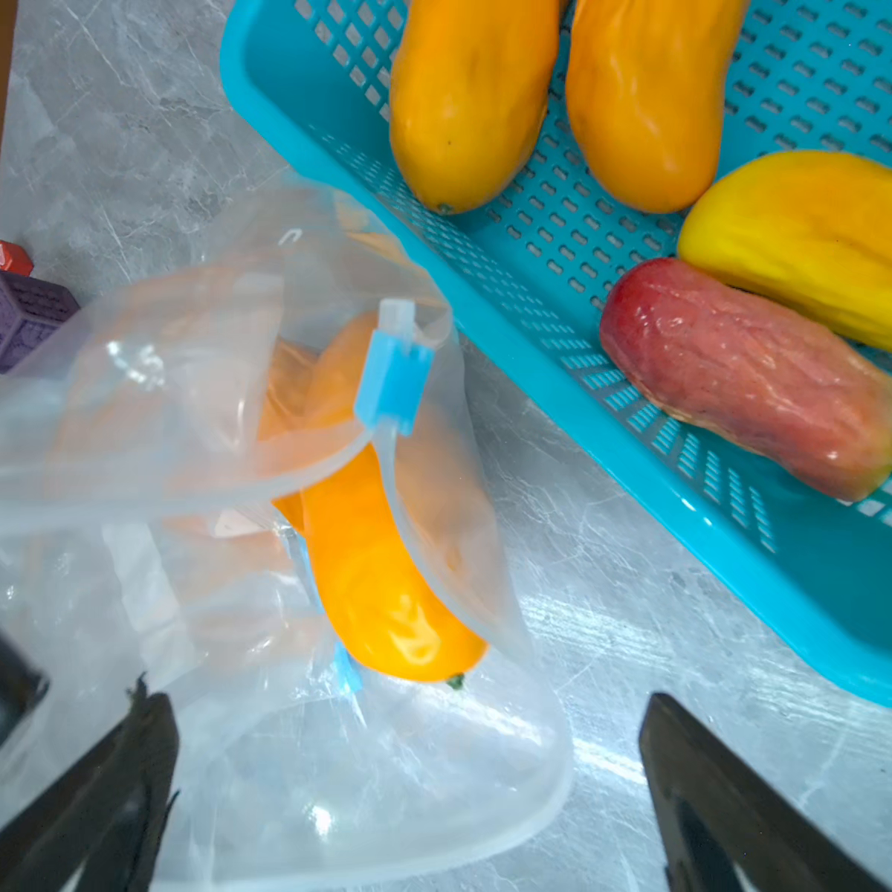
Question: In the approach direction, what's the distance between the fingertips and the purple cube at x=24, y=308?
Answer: 310 millimetres

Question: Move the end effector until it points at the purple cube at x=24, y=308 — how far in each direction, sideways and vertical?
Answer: left: 290 millimetres / up: 0 millimetres

